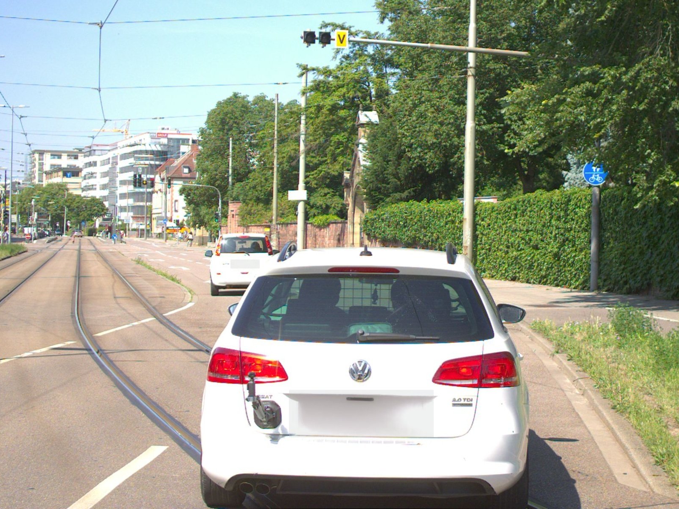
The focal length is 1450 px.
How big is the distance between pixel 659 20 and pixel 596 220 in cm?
1134

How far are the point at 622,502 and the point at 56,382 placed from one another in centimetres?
789

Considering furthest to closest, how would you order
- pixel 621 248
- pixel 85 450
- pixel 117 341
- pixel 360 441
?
1. pixel 621 248
2. pixel 117 341
3. pixel 85 450
4. pixel 360 441

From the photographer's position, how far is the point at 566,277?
38.4 meters

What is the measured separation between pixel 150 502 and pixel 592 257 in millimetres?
27832

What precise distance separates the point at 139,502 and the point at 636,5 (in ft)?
56.7

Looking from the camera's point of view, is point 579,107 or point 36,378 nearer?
point 36,378

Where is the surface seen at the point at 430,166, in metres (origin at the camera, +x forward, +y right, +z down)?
(57.88, 3.64, -3.50)

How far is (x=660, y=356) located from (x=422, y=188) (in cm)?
4448

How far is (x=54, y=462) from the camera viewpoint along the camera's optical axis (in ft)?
32.5

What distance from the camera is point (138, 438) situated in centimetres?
1106

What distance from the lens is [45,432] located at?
448 inches

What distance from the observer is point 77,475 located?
9479 millimetres

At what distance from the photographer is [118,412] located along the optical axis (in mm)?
12691

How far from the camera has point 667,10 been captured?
25.0 m

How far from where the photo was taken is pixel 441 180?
60294 millimetres

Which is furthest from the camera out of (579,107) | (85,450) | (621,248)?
(621,248)

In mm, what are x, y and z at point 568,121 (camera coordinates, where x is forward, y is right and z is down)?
(24340, 3834, -2212)

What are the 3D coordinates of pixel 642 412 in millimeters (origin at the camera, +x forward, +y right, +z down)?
(12202, 2548, 1318)

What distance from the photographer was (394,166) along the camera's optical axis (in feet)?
193

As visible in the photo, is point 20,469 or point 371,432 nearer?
point 371,432

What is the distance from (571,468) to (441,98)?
49.2 metres

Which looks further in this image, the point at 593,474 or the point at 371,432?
the point at 593,474
